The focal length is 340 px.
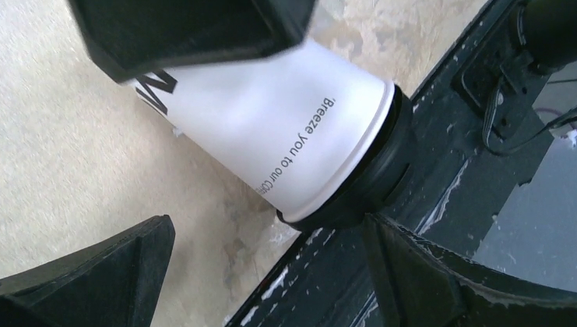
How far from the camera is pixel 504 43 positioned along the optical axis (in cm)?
28.3

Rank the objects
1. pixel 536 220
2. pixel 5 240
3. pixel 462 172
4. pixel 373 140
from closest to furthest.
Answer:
pixel 373 140
pixel 5 240
pixel 462 172
pixel 536 220

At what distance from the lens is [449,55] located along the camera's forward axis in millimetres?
274

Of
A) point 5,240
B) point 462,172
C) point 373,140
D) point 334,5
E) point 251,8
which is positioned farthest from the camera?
point 462,172

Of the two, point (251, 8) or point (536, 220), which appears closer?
point (251, 8)

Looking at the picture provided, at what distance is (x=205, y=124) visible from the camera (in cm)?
13.9

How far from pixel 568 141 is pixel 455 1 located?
16.6 centimetres

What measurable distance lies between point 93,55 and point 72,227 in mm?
110

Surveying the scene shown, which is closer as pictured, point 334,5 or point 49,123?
point 49,123

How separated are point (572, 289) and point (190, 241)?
321mm

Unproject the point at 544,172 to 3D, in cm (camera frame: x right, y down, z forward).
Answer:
(22.4, 0.7, 29.1)

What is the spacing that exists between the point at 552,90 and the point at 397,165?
0.861 feet

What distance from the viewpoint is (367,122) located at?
0.436 feet

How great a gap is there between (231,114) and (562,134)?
321 mm

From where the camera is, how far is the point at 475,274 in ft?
0.27

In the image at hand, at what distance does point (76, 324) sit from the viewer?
3.13 inches

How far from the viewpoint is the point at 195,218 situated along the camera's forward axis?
0.627 ft

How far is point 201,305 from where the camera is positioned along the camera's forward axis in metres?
0.19

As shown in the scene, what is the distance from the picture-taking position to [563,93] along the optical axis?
310mm

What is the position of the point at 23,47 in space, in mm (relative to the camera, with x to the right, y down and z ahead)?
(-135, -59, 168)

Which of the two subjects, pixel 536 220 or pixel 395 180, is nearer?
pixel 395 180

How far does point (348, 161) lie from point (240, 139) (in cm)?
4.4

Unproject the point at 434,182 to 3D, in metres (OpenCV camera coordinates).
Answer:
(0.108, 0.014, 0.249)
